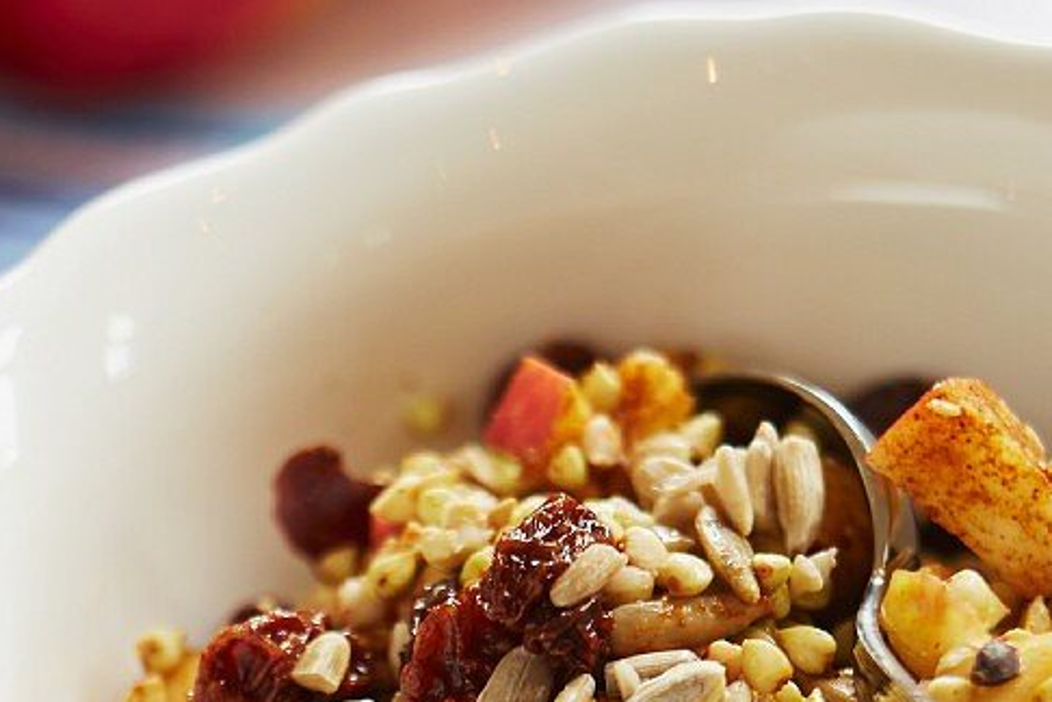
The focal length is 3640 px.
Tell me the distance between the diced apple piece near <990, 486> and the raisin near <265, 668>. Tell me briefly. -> My estimate is 6.3 cm.
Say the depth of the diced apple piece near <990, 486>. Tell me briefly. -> 30.8 cm, roughly.
